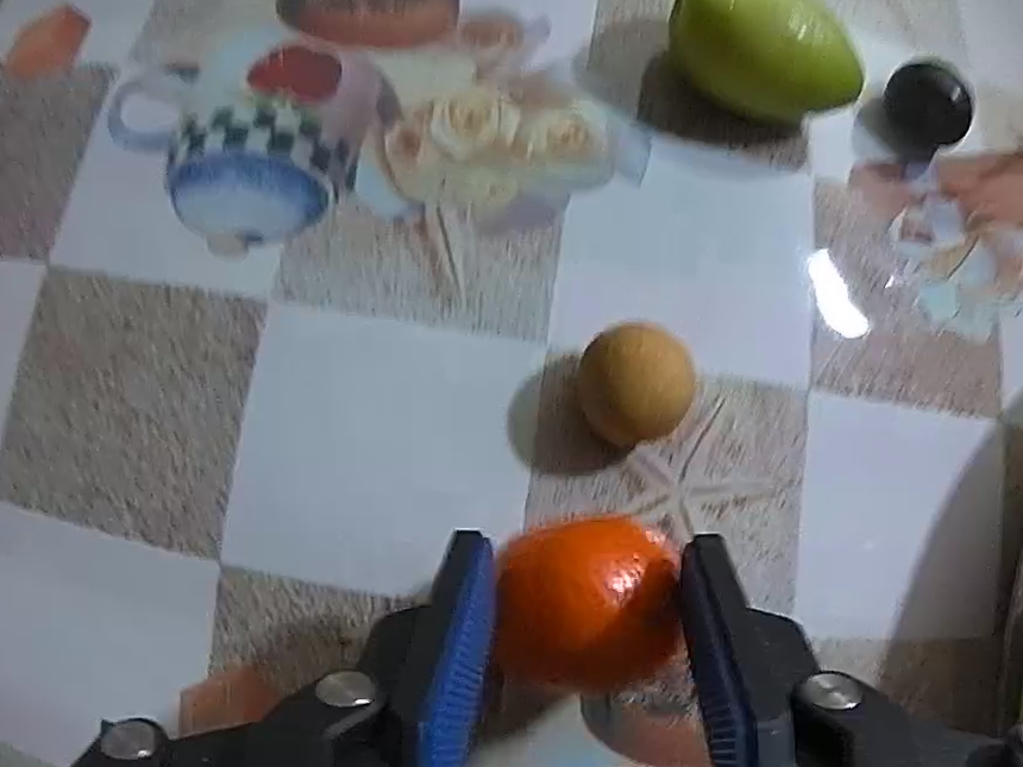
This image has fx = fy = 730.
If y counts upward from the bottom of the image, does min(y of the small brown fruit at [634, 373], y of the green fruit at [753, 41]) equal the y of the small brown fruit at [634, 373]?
yes
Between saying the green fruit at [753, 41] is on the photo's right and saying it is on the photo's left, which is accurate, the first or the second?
the first
